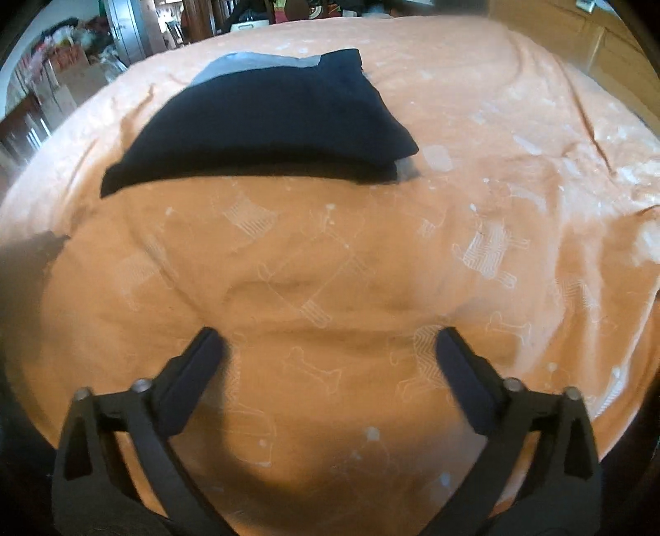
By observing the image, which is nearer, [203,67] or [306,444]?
[306,444]

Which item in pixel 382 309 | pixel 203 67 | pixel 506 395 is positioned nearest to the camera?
pixel 506 395

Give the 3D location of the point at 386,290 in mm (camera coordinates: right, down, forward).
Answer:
(29, 12, 121)

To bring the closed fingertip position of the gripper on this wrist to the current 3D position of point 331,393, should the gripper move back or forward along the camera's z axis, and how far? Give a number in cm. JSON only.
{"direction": "back", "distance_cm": 3.1}

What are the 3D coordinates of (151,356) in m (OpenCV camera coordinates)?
(-0.086, 0.044, 0.097)

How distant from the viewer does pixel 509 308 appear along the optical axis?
114 mm

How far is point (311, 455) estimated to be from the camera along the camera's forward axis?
0.274 ft

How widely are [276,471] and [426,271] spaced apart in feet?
0.39

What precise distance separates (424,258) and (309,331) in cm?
7.1

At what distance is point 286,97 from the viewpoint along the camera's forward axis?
0.643ft

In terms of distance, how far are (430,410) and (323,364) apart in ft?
0.17

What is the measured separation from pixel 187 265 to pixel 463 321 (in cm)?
14.6

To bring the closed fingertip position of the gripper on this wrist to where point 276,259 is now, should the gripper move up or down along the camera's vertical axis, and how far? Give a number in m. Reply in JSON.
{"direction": "up", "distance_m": 0.040}

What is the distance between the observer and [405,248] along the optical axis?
0.13 metres

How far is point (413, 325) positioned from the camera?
11.3cm

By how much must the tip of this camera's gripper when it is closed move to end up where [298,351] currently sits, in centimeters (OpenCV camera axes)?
(-1.4, 0.1, -2.1)

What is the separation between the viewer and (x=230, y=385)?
9.7cm

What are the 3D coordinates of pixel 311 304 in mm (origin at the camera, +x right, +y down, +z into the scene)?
(-8, 18, 118)

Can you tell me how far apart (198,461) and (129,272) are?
108 mm

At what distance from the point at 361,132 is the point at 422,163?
5.2cm

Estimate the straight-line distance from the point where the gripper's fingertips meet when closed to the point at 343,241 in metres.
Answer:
0.05

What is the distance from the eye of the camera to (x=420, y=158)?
0.18 m

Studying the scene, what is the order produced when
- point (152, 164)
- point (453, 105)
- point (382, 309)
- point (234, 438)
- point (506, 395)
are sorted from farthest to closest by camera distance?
point (453, 105) → point (152, 164) → point (382, 309) → point (234, 438) → point (506, 395)

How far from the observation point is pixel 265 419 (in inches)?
3.57

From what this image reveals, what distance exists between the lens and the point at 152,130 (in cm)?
18.8

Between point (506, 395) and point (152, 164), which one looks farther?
point (152, 164)

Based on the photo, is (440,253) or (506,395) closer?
(506,395)
